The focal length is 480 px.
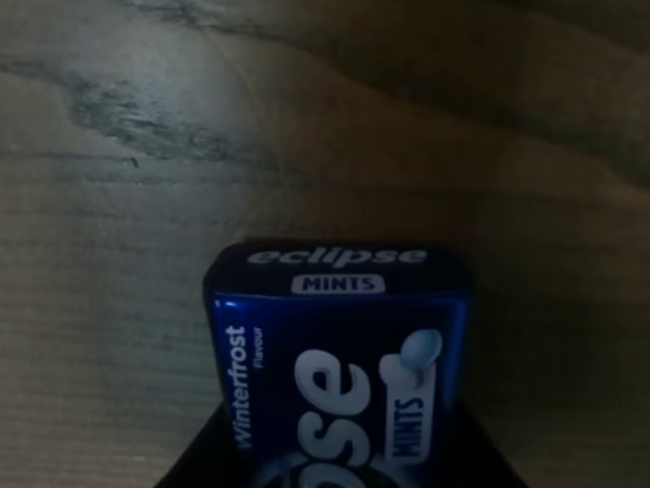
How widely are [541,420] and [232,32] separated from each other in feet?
0.306

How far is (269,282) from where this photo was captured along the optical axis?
2.63 inches

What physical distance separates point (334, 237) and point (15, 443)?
80 millimetres

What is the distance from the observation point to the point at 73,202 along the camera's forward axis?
3.27 inches

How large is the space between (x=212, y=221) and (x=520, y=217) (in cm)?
5.3

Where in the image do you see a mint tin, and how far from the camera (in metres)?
(340,375), 0.065 metres

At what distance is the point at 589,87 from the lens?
0.073 metres

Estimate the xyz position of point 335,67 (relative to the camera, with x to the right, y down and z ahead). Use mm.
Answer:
(2, -27, 74)

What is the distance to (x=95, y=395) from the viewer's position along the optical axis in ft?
0.315

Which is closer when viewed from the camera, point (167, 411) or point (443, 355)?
point (443, 355)

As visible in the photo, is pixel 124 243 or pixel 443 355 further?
pixel 124 243

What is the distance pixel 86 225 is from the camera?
3.32 inches

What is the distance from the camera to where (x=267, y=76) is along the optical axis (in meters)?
0.075

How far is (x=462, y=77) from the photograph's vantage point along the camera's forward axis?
0.074 m

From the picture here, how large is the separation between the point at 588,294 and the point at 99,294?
9.0 cm

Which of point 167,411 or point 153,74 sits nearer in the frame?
point 153,74

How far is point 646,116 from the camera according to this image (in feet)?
0.244

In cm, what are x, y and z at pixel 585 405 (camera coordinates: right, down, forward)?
(5.4, 3.3, 9.4)
